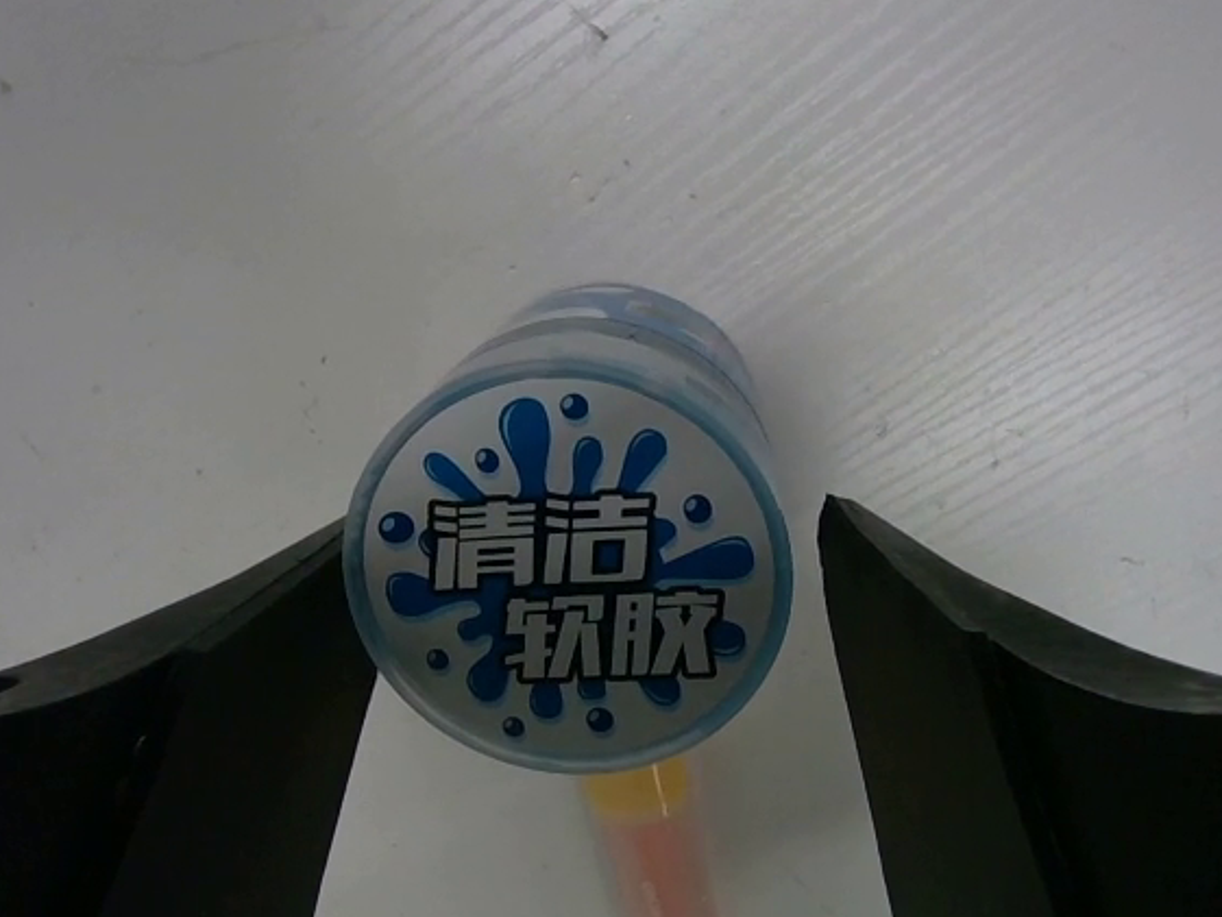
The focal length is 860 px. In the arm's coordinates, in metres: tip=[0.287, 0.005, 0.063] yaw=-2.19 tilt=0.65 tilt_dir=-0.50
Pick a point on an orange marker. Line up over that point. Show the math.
Orange marker: at (645, 807)
Where the gripper would land: (608, 522)
Offset right in the image ≈ 0.003 m
Offset up in the image ≈ -0.084 m
Image right, in the arm's axes = (cos(yaw), sin(yaw)) = (cos(-2.19), sin(-2.19)) = (-0.580, -0.814)
Image up, in the arm's axes = (-sin(yaw), cos(yaw)) = (0.814, -0.580)
Move = offset right * image right + offset up * image up = 0.003 * (-0.580, -0.814) + (-0.084) * (0.814, -0.580) = (-0.070, 0.046) m
New position = tip + move = (0.287, 0.005) + (-0.070, 0.046) = (0.217, 0.051) m
Distance to move = sqrt((-0.070)^2 + 0.046^2) = 0.084 m
Lined up before the move (within 0.02 m)? 0.084 >= 0.02, so no
